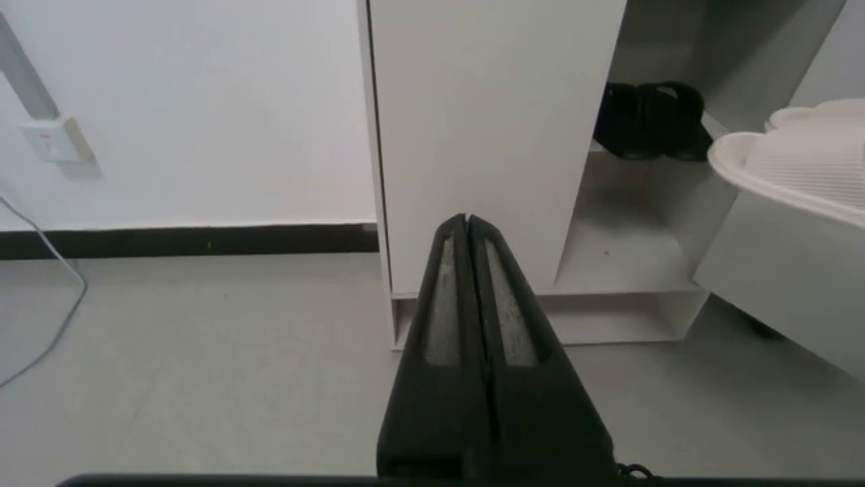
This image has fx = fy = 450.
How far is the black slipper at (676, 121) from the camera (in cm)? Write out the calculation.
Real size: about 8.3 cm
Opposite edges: (645, 126), (700, 119)
Size in the image = sqrt((700 - 645)^2 + (126 - 119)^2) = 55 px
Distance from the camera = focal length * real size / size in the image = 450 * 8.3 / 55 = 67.9 cm
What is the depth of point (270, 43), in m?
0.726
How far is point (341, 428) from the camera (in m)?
0.696
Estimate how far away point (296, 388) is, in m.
0.749
